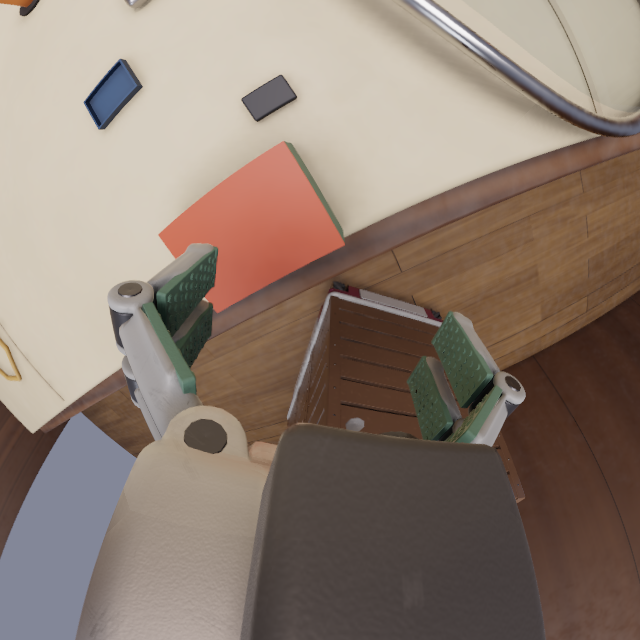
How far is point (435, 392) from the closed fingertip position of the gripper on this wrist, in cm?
6.3

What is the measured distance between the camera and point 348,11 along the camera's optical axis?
0.422 feet

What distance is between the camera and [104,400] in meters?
1.744

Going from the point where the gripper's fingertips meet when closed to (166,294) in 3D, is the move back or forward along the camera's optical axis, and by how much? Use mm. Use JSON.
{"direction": "back", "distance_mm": 57}

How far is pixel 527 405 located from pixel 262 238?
1502mm

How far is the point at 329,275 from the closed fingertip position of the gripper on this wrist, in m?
0.194

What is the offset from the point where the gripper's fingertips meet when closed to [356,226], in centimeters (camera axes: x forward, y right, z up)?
(10.6, 3.0, 8.5)

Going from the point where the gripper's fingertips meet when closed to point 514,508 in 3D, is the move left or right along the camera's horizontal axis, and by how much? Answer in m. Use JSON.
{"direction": "right", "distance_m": 0.021}

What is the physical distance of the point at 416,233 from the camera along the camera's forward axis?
0.947 ft

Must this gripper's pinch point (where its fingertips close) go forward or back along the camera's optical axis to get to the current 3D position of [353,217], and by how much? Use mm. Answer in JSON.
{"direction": "forward", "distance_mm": 100}

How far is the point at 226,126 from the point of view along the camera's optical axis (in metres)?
0.192

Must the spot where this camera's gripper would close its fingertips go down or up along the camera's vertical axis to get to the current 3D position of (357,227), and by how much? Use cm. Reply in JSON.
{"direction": "up", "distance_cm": 8.5}

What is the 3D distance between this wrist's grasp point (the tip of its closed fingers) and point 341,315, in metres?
0.747

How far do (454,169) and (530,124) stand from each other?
10.2 cm

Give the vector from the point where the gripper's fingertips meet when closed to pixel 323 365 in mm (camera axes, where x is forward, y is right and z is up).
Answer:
(624, 7, -123)

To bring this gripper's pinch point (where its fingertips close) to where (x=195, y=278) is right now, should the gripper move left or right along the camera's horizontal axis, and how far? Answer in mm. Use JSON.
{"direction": "left", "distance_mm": 50}

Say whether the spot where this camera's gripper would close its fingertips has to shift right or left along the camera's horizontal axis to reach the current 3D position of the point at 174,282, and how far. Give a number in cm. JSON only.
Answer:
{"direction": "left", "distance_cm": 5.1}

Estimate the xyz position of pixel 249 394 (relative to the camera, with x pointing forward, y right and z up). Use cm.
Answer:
(152.2, -39.9, -42.2)

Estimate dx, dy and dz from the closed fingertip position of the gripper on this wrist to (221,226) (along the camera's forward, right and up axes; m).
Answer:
(0.066, -0.079, 0.074)

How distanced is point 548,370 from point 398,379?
1142mm
